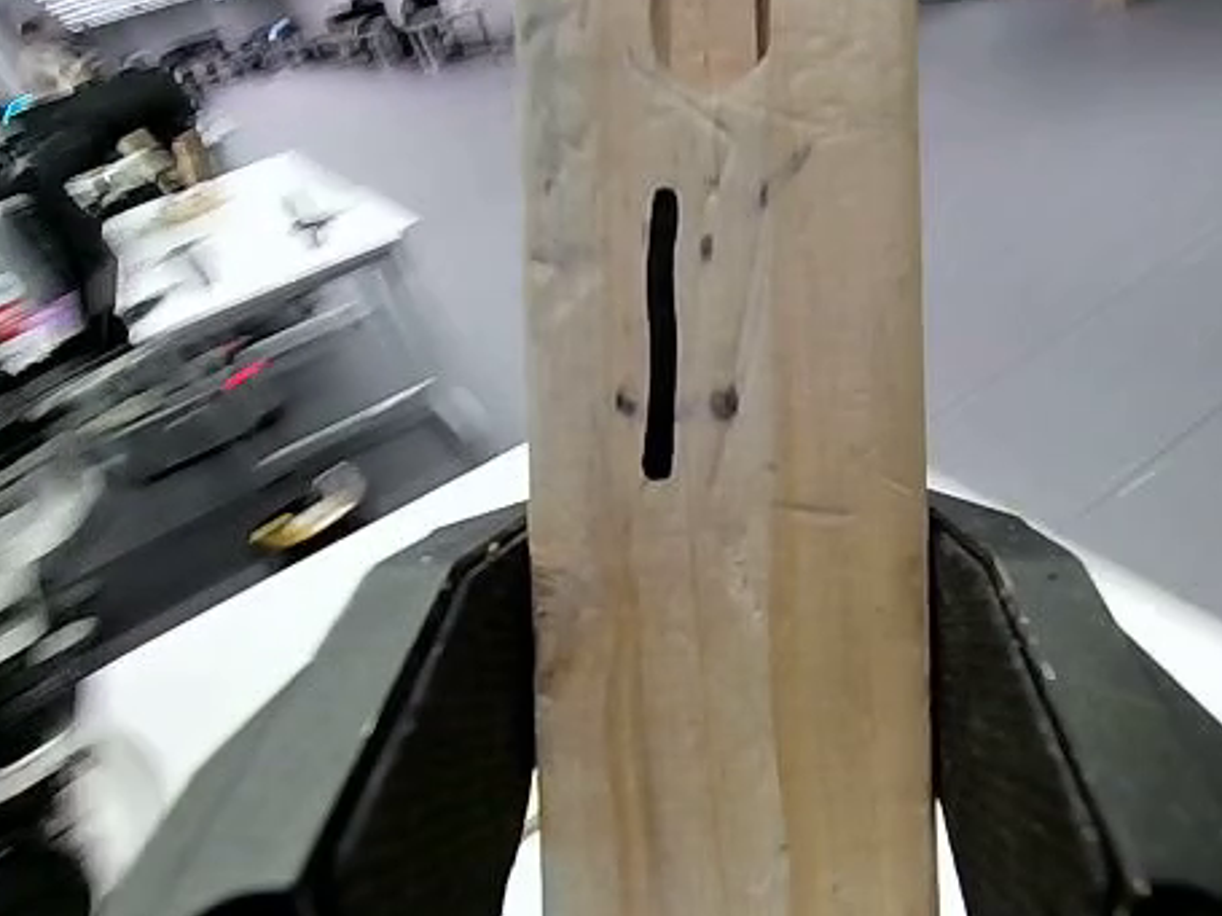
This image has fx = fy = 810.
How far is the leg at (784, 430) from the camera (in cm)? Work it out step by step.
Actual size ≈ 3.9 cm
Opposite edges: (529, 437), (926, 427)
Size in the image = √((926 − 529)² + (437 − 427)²) = 397 px
Distance = focal length × actual size / size in the image = 810 × 3.9 / 397 = 8.0 cm
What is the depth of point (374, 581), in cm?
7.3
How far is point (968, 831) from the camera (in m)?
0.07
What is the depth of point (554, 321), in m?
0.08
